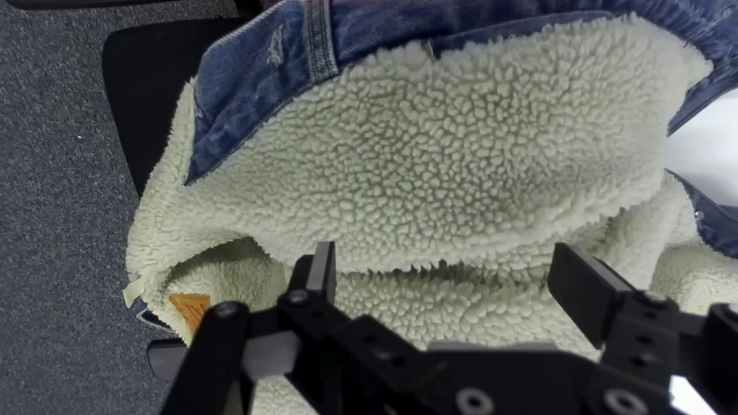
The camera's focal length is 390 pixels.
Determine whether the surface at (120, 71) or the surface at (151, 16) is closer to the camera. the surface at (120, 71)
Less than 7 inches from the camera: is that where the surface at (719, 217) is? no
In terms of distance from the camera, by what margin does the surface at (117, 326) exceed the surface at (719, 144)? about 40.8 inches
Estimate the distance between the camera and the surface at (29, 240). about 53.5 inches
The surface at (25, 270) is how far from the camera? about 55.3 inches
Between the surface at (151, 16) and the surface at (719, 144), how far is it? about 49.8 inches
